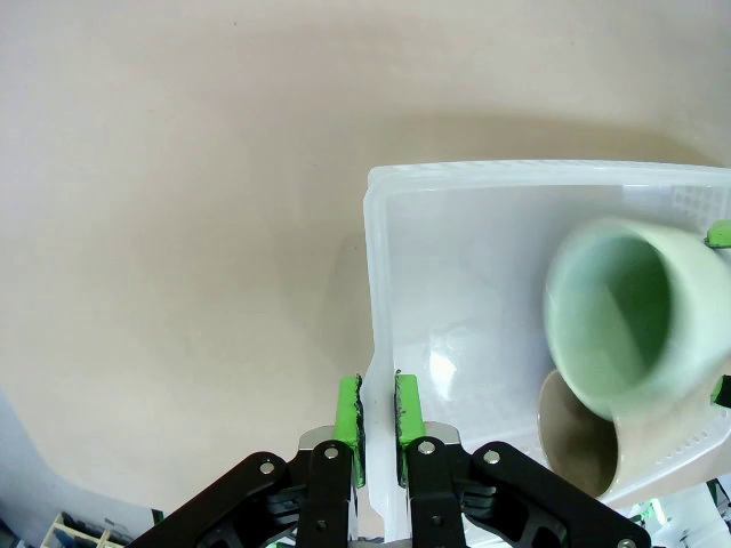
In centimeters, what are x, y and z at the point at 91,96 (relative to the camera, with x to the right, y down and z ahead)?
(-15.2, -10.7, 18.6)

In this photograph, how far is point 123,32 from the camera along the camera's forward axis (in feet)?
0.568

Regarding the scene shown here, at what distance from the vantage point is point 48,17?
15.8 centimetres

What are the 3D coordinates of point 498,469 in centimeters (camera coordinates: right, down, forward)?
(3.5, 4.6, 9.1)

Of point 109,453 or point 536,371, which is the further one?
point 109,453

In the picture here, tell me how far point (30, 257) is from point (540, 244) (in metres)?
0.313

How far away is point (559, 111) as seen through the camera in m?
0.212

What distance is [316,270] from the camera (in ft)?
0.796

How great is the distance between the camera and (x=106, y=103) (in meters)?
0.189

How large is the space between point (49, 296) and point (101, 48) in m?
0.165

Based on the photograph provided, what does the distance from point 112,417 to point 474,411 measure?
0.268 meters

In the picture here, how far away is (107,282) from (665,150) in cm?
38.3

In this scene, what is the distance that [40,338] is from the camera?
243 mm

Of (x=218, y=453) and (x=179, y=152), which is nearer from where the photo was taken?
(x=179, y=152)

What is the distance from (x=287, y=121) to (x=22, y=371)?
0.957 feet

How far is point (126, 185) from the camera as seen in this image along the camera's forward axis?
20.6 cm

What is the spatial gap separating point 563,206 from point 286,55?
0.161 m

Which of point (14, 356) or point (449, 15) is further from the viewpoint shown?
point (14, 356)

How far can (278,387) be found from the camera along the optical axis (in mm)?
273

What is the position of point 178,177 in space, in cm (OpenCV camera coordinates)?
(-9.8, -5.8, 20.9)

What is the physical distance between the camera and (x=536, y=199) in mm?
185
